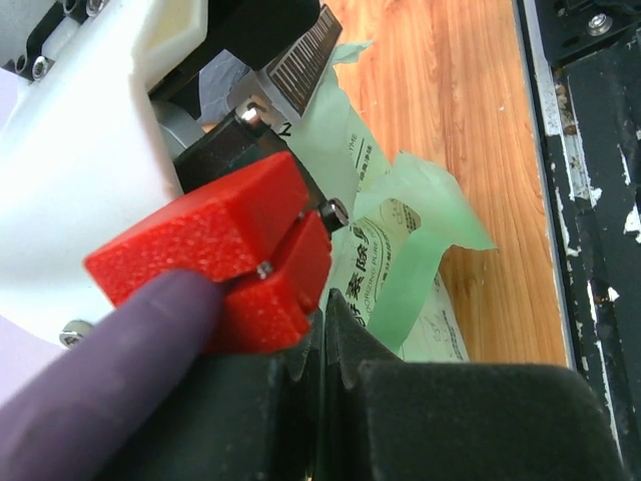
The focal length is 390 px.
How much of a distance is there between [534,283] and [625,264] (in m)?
0.050

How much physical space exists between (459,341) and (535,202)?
0.109 metres

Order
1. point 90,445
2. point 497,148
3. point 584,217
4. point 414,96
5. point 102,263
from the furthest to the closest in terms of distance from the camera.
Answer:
1. point 414,96
2. point 497,148
3. point 584,217
4. point 102,263
5. point 90,445

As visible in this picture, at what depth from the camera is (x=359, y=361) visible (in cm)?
7.8

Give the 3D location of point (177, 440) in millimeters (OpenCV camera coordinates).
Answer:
(-12, 16, 31)

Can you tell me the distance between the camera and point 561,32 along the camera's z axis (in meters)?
0.283

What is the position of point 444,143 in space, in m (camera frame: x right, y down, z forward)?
(0.101, -0.087, 0.337)

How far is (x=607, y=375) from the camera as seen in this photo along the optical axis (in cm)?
21.3

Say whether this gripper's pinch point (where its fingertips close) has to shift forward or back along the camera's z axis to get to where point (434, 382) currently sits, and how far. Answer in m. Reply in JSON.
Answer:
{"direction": "back", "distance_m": 0.116}

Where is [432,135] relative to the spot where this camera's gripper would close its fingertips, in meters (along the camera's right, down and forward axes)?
(0.095, -0.115, 0.199)

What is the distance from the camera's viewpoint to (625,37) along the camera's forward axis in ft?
0.830

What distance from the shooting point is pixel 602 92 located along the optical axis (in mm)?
256

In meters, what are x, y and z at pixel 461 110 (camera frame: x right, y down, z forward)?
(0.115, -0.114, 0.334)

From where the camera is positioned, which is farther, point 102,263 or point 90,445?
point 102,263

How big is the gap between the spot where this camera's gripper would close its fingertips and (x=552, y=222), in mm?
187

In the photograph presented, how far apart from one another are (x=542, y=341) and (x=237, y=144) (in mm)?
227

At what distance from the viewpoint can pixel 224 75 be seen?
0.680m

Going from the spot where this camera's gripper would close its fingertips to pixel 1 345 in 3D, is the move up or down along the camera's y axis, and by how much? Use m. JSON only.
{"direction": "down", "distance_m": 0.127}

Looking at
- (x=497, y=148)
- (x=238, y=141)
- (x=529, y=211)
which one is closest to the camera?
(x=238, y=141)

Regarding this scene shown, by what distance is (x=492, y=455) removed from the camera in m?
0.030

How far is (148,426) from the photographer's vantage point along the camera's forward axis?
0.032m

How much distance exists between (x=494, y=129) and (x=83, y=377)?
32.8 cm

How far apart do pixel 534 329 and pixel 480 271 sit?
0.054 metres

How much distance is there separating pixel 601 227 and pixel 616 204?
16 mm

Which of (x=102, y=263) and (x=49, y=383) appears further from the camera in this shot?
(x=102, y=263)

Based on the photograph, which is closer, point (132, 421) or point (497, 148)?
point (132, 421)

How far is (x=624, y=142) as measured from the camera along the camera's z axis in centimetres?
23.8
